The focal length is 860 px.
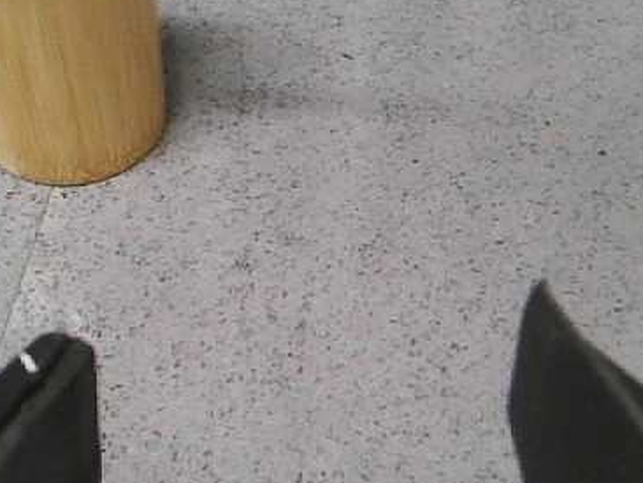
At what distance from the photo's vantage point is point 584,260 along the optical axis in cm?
35.5

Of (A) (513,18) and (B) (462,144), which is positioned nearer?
(B) (462,144)

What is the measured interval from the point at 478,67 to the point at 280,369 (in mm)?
191

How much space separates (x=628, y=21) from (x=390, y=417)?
261 mm

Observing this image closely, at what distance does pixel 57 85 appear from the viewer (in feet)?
1.04

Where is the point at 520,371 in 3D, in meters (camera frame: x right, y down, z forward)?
(0.025, 0.016, 0.113)

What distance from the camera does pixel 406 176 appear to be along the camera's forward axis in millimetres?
378

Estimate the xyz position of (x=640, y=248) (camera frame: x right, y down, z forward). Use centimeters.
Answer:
(12.8, 0.2, 36.0)

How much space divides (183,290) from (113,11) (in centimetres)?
10.9

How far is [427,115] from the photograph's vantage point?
40.2cm

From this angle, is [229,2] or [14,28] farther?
[229,2]

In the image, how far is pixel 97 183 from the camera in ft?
1.20

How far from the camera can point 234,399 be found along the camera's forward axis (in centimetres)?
31.0

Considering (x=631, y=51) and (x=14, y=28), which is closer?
(x=14, y=28)

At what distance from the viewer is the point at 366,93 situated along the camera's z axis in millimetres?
408

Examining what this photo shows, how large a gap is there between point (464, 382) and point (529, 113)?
0.15 metres

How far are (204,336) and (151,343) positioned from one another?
1.9cm

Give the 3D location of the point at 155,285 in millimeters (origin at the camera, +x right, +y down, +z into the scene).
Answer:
(-65, 17, 337)

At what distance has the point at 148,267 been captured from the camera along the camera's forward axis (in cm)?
34.2

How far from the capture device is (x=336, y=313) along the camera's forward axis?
0.33 meters

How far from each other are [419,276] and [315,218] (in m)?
0.05

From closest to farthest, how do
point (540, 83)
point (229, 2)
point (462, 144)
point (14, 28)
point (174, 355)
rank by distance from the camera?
point (14, 28)
point (174, 355)
point (462, 144)
point (540, 83)
point (229, 2)

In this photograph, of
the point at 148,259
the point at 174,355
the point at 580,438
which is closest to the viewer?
the point at 580,438
